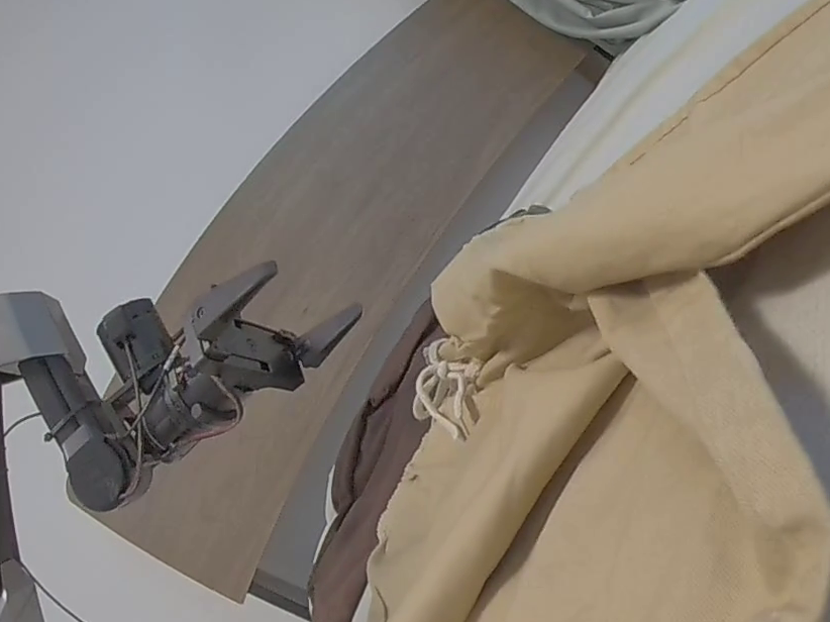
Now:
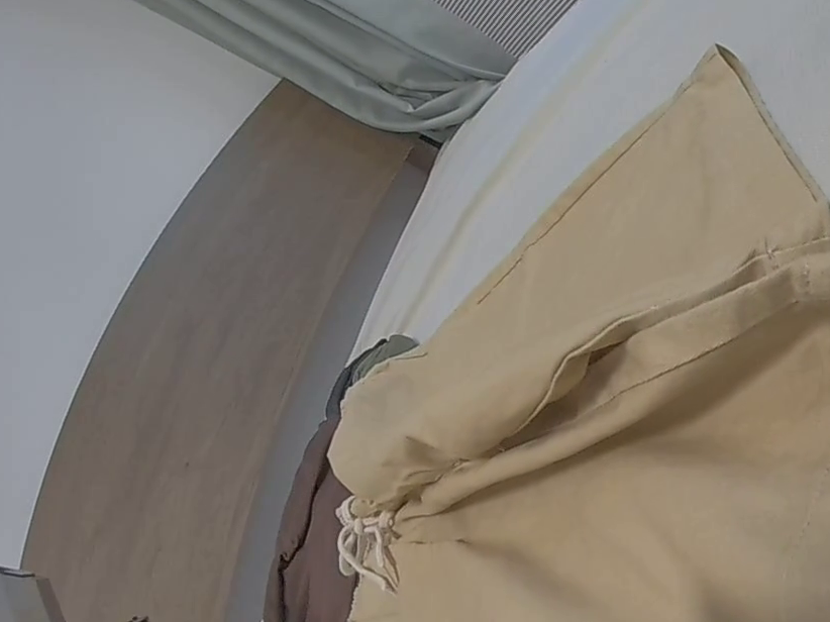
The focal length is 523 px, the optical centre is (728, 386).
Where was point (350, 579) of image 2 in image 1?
[422, 423]
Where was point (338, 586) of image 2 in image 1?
[410, 432]
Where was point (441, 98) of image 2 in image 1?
[622, 9]
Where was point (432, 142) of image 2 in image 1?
[605, 54]
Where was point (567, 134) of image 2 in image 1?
[756, 13]
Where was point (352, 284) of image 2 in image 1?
[503, 174]
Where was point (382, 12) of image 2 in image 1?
out of view
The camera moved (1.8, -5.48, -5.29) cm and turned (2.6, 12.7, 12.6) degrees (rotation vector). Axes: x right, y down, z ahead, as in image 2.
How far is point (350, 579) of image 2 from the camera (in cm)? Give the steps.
Match in image 1: (422, 423)
Lens distortion: too large to triangulate
Depth ≈ 38.6 cm
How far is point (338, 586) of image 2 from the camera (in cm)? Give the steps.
Match in image 1: (410, 432)
Lens distortion: too large to triangulate
Depth ≈ 39.4 cm
